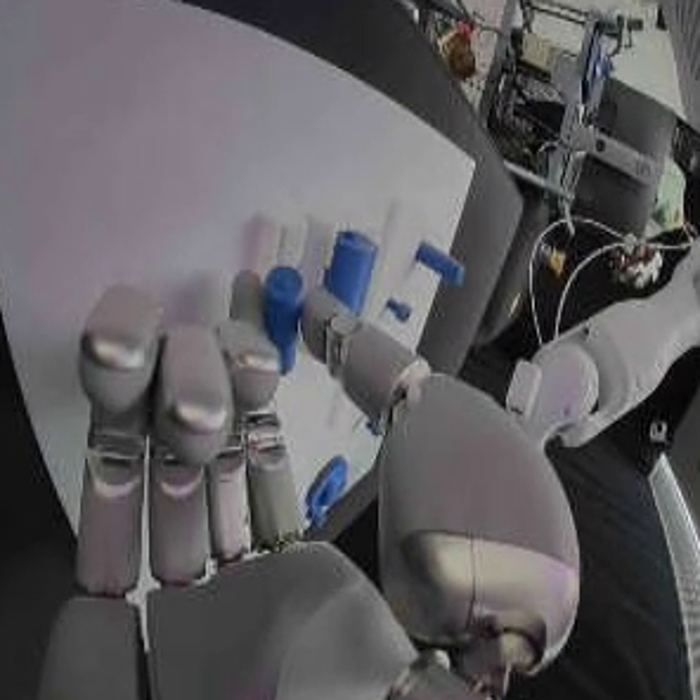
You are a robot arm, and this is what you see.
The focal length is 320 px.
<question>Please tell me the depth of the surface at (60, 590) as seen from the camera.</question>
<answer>12.4cm</answer>
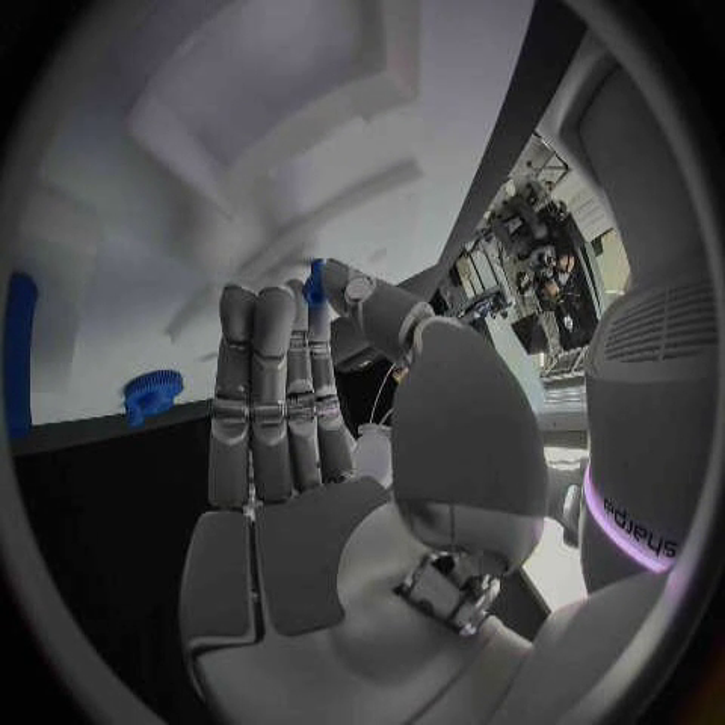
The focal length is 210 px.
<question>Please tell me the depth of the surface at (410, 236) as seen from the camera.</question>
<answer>14.8cm</answer>
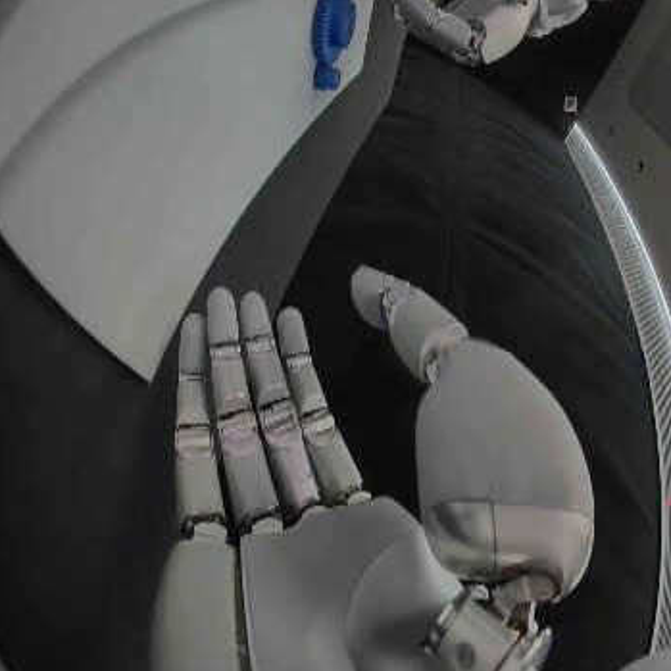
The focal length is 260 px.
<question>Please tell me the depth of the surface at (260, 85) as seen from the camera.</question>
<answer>13.1cm</answer>
